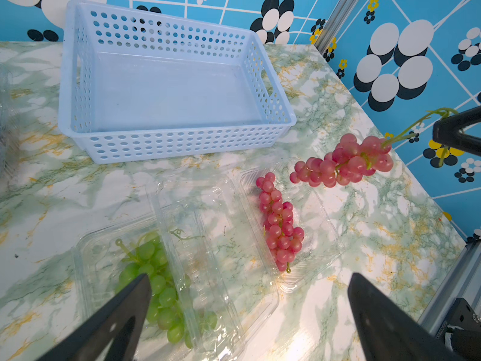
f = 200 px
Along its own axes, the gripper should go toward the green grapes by 9.7cm left and 13.8cm down.
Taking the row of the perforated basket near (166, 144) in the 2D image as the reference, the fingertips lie below it.
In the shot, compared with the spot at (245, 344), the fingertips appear higher.
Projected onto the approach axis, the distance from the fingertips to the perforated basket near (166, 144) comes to 23.1cm.
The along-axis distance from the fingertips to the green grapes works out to 9.0cm.
